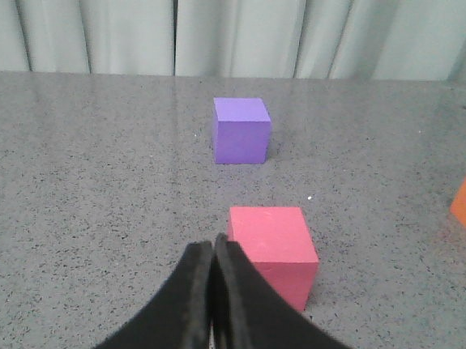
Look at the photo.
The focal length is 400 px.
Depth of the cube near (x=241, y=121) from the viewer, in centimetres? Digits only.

44.8

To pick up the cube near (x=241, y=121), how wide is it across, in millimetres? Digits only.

67

